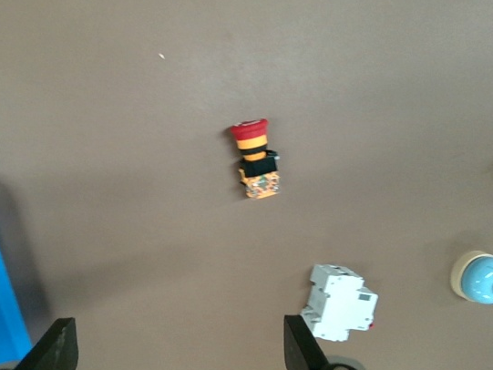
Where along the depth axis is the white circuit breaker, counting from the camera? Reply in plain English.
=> The white circuit breaker sits about 0.387 m away.
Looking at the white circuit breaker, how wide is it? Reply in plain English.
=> That'd be about 0.072 m.
